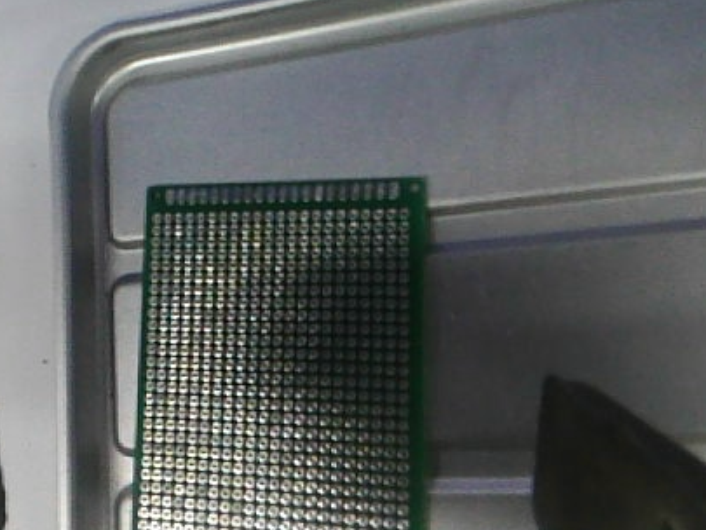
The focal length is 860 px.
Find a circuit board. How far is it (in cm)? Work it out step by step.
Location: (281, 455)
Edges: (138, 392), (422, 392)
Apparent span = 422 − 138 = 284 px
Real span ≈ 6.0 cm
Depth = focal length × real span / apparent span = 860 × 6.0 / 284 = 18.2 cm
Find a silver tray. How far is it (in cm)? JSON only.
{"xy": [595, 93], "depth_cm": 16.6}
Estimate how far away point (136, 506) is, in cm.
18.2
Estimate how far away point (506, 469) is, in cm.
16.1
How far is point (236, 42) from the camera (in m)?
0.190
